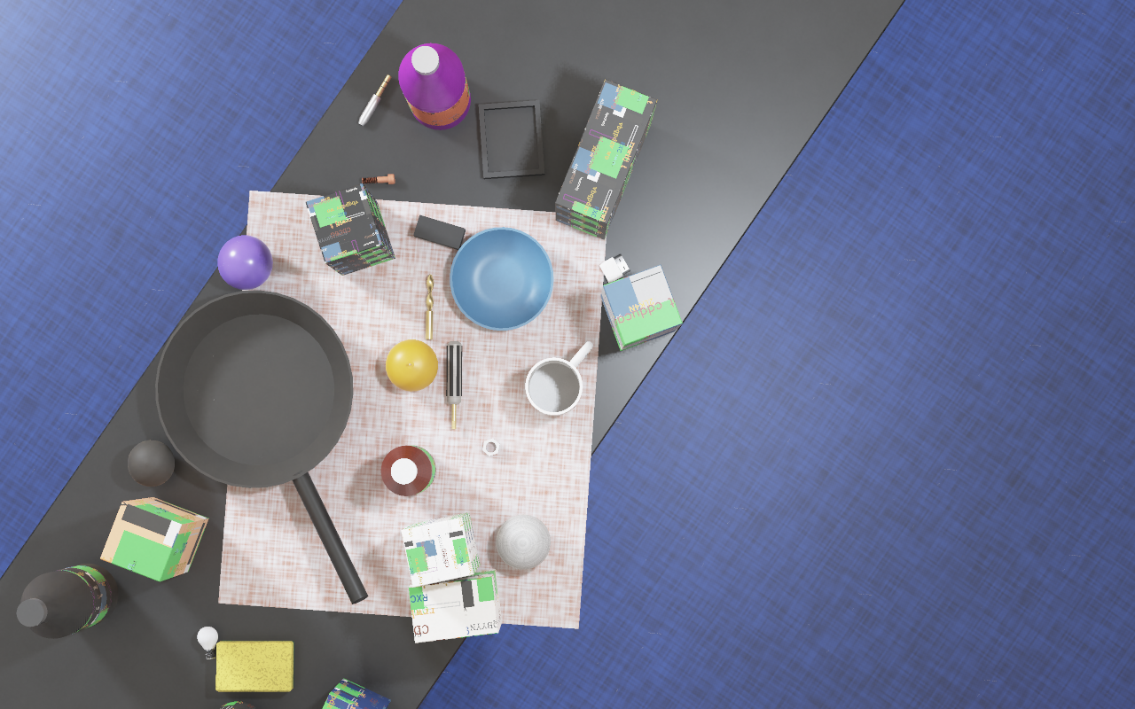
<question>Can you see whether the spot at (52, 265) or the screwdriver located at (454, 377) is farther from the camera?</question>
<answer>the spot at (52, 265)</answer>
<question>Say the depth of the box located at (605, 159).</question>
<answer>about 2.63 m</answer>
<question>Seen from the camera, which is farther off, the spot at (340, 667) or the spot at (177, 302)?</question>
<answer>the spot at (177, 302)</answer>
<question>Between the box located at (605, 159) and the screwdriver located at (454, 377), how far is it?</question>
<answer>about 0.36 m</answer>
